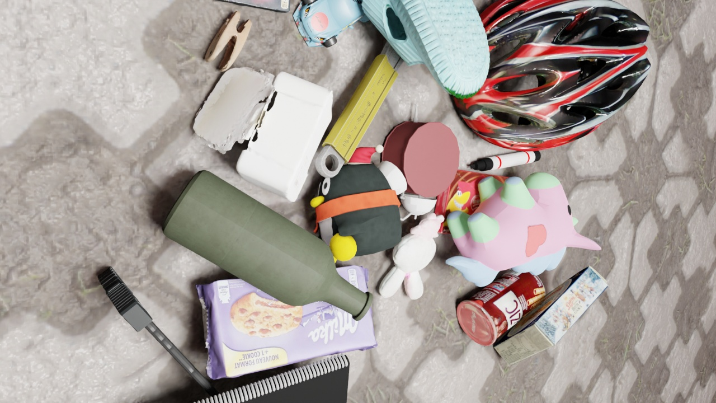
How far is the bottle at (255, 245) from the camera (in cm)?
49.3
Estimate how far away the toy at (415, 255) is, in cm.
66.4
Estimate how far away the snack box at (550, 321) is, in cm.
79.3
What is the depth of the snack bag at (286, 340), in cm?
55.0
